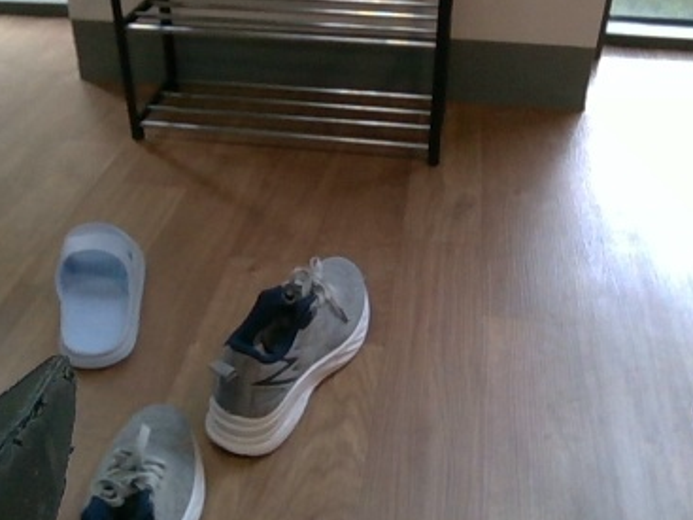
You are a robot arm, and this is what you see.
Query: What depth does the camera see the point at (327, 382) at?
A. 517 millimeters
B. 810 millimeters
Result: B
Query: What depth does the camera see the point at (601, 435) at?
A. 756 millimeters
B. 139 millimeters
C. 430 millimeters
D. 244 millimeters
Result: A
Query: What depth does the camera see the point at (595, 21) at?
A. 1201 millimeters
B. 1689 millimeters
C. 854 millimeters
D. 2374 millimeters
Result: A
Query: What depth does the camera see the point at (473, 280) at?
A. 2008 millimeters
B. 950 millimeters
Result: B
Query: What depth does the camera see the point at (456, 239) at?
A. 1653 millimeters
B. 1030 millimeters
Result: B
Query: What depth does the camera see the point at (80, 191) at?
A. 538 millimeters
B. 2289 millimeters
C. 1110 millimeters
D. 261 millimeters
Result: C
